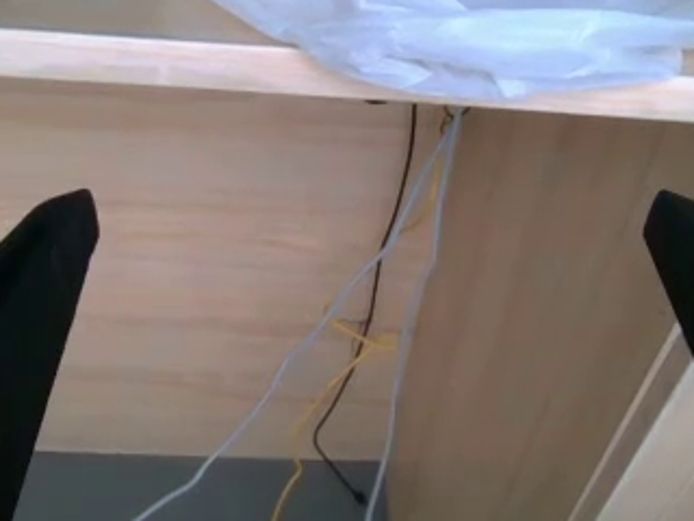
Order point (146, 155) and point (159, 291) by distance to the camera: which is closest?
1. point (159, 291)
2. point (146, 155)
2.
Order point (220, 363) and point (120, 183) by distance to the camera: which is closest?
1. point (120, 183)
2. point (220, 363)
1.
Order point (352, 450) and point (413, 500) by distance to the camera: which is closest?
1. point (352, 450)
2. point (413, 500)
2.
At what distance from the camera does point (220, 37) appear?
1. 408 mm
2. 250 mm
2.
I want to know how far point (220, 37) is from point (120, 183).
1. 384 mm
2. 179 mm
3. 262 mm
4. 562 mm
4.
